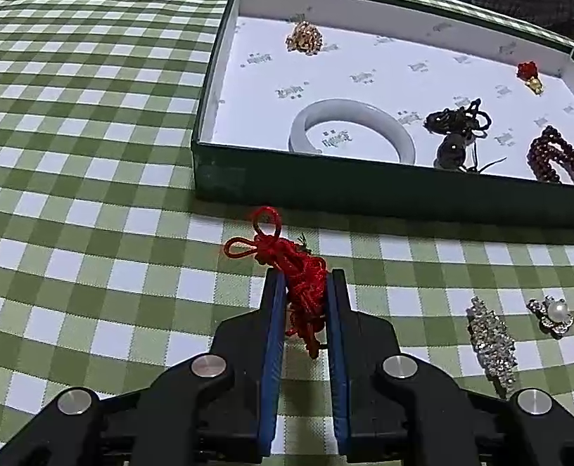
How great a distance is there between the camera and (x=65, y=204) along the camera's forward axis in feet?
0.603

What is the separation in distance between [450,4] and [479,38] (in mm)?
195

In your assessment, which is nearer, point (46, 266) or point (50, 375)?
point (50, 375)

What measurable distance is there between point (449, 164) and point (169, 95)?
16.9 centimetres

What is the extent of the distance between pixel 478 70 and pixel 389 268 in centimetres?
23.5

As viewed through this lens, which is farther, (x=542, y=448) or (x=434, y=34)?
(x=434, y=34)

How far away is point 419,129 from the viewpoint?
10.10 inches

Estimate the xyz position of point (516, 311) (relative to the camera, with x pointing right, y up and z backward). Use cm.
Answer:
(10.8, -4.0, -18.3)

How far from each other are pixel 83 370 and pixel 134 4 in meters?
0.310

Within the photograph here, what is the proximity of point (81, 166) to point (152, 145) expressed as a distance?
40mm

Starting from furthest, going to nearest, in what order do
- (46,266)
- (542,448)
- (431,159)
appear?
(431,159), (46,266), (542,448)

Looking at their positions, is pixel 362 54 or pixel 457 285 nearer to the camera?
pixel 457 285

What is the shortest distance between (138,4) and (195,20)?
6.4 centimetres

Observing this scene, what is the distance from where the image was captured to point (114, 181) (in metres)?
0.197

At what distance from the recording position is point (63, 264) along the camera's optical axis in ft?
0.544

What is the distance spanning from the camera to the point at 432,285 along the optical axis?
188 millimetres

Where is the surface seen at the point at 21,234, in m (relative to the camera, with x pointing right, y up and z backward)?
(-0.120, -0.004, -0.170)

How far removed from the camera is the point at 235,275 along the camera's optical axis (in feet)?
0.584

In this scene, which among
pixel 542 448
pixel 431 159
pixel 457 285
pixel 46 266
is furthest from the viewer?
pixel 431 159

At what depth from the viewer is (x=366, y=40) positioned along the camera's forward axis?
322 mm

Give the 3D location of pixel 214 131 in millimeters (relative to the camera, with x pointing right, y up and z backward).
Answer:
(-39, 54, -227)

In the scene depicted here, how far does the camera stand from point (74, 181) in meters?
0.193

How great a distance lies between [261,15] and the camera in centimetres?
32.1
